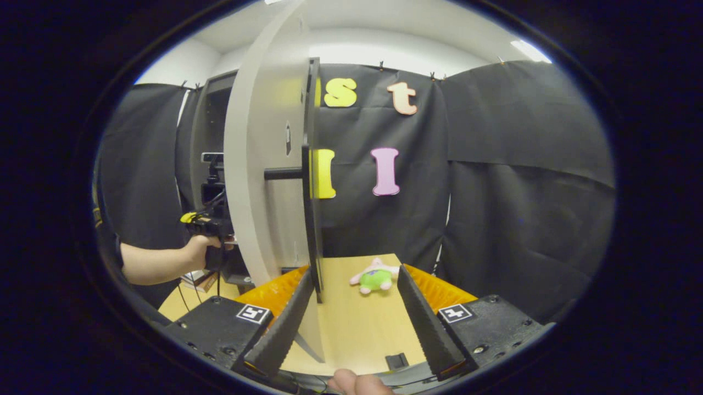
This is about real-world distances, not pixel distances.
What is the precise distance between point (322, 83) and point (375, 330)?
4.828 ft

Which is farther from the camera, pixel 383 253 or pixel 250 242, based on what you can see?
pixel 383 253

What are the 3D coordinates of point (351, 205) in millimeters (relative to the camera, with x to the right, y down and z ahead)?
(-6, 24, 1049)

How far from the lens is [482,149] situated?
28.78 inches

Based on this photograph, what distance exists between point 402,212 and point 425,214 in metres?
0.168

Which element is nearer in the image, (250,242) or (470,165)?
(250,242)

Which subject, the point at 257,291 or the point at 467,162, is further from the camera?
the point at 467,162

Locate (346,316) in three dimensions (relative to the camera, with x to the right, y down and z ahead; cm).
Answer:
(-2.4, 48.9, 53.1)

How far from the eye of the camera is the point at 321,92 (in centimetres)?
88.8

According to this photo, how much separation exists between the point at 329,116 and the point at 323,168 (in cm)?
36.7

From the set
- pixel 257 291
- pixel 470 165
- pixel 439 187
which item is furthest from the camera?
pixel 439 187

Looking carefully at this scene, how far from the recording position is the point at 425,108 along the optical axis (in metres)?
0.943

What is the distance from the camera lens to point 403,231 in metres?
1.123

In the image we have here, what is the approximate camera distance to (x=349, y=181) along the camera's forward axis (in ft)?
3.344

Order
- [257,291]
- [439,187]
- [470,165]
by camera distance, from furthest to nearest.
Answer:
[439,187] → [470,165] → [257,291]

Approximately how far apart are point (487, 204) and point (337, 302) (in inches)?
36.42

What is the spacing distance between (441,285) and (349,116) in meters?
1.071

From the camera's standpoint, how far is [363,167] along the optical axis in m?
1.013

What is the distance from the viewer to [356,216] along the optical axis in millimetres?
1067

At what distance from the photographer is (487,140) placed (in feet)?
2.230

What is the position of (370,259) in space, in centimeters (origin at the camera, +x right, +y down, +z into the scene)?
(9.7, 35.8, 90.9)

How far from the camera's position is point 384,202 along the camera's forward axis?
1.067m

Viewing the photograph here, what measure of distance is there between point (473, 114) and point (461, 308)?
1.126 m
